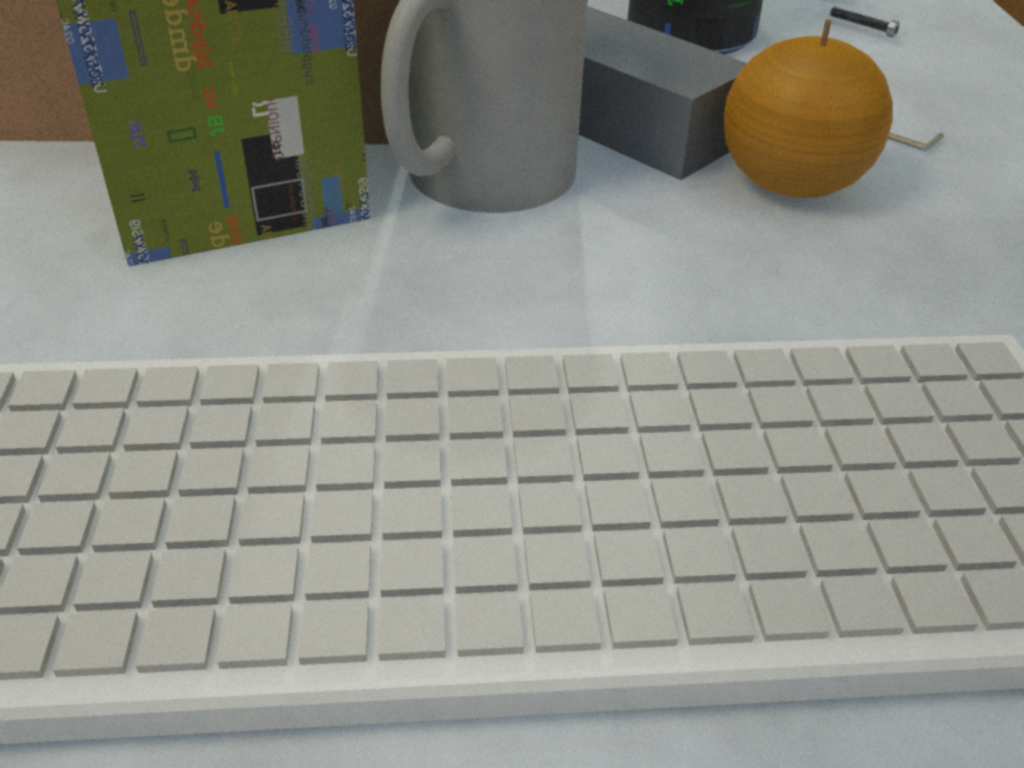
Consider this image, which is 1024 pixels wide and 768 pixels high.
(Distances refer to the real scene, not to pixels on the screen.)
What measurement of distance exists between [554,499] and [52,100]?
321 mm

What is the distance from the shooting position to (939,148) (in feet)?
1.58

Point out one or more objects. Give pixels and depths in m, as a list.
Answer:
- block (654, 95): 0.442 m

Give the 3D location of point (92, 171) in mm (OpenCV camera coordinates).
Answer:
(-186, -94, 449)

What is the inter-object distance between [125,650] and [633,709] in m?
0.12

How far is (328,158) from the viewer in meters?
0.40

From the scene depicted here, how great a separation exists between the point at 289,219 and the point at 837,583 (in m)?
0.26

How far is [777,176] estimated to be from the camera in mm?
420

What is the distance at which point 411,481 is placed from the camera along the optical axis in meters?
0.29

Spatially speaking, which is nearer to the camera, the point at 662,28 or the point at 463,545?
the point at 463,545

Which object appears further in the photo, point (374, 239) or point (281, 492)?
point (374, 239)

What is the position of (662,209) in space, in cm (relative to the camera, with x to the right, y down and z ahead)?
(6.4, -7.5, 43.5)

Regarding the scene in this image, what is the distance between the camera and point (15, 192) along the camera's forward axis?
0.43 m

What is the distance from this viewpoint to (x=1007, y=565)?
10.65 inches

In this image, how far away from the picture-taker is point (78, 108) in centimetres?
45.9

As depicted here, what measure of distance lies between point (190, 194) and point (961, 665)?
0.30 metres

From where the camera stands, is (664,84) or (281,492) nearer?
(281,492)

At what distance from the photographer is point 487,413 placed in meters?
0.31
